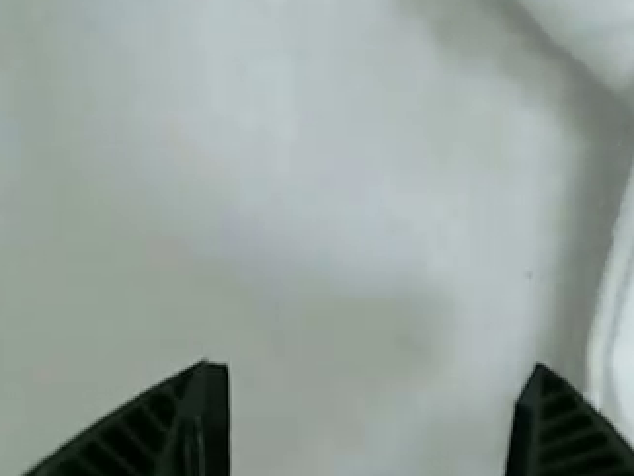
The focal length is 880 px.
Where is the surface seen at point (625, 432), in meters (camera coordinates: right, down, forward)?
(0.049, 0.031, 0.144)

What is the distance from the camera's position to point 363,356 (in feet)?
0.52

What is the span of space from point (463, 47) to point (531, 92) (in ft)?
0.04

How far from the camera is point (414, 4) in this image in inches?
5.98

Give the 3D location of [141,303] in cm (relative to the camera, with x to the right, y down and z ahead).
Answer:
(-3.5, 1.3, 17.4)

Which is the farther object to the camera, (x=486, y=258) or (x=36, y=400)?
(x=36, y=400)

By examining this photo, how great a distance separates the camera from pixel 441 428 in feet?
0.50

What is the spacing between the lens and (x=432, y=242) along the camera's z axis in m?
0.15

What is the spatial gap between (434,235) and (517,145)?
2.0cm

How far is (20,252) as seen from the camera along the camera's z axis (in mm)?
183

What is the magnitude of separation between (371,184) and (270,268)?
0.98 inches

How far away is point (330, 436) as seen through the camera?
0.16m

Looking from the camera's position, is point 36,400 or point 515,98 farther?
point 36,400

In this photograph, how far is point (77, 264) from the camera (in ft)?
0.59

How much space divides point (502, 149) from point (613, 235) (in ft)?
0.07

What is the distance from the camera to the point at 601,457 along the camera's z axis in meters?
0.11

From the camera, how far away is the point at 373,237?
0.513 ft

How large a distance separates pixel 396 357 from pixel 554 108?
50 millimetres

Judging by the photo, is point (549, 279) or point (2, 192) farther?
point (2, 192)

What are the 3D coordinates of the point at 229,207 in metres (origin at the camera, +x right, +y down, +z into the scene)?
(-0.017, -0.006, 0.166)
